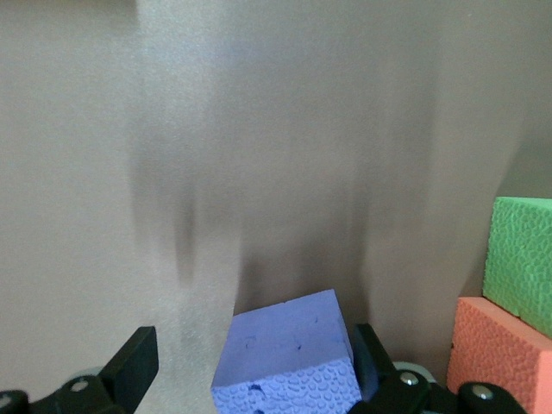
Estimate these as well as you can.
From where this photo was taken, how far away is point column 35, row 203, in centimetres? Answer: 16.9 cm, roughly.
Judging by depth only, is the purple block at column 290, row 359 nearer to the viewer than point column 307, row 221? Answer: yep
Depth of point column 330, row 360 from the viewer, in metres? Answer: About 0.129 m from the camera.
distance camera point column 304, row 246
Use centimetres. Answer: 18.5 cm from the camera.
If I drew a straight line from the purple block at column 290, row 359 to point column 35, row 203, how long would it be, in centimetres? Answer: Roughly 14.8 cm in a straight line.
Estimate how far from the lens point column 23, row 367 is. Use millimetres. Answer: 183 mm or so.
